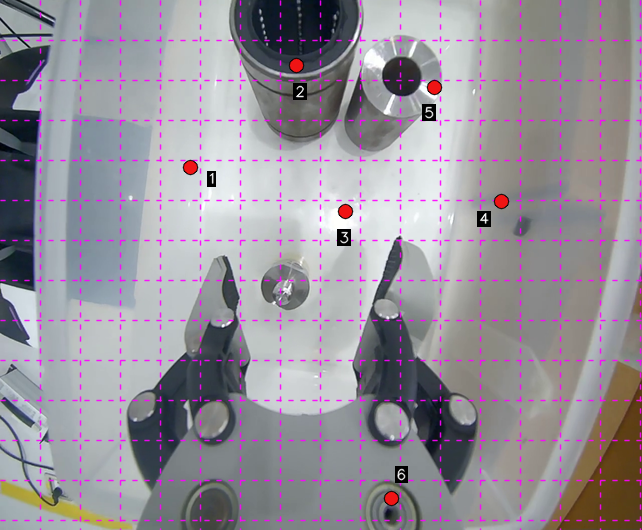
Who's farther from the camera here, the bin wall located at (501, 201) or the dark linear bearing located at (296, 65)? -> The bin wall
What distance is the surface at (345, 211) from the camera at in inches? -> 6.5 inches
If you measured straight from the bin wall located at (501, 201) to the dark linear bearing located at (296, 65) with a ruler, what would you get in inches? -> 5.0 inches
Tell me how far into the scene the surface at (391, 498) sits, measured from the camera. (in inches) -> 1.8 inches
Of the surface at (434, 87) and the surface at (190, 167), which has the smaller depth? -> The surface at (434, 87)
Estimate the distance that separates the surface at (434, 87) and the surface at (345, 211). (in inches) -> 3.3 inches
